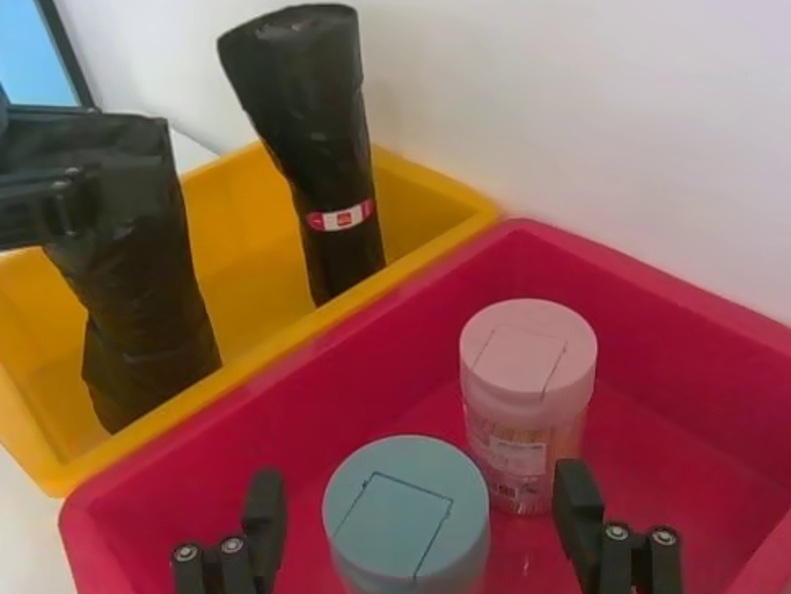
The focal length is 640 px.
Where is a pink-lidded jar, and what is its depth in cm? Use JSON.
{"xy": [527, 350], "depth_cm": 23.2}
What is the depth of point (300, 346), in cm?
26.7
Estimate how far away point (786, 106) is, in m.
0.213
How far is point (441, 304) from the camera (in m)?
0.299
